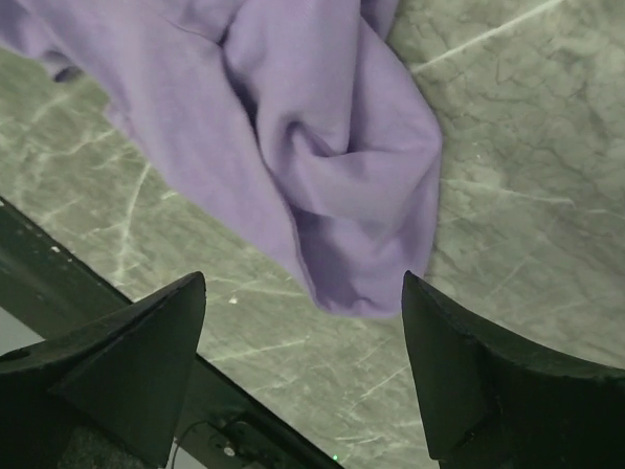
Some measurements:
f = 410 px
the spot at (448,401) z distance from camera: 96 mm
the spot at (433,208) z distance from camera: 205 mm
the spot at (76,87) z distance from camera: 239 mm
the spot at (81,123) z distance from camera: 250 mm
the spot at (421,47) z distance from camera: 175 mm
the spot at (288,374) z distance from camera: 305 mm
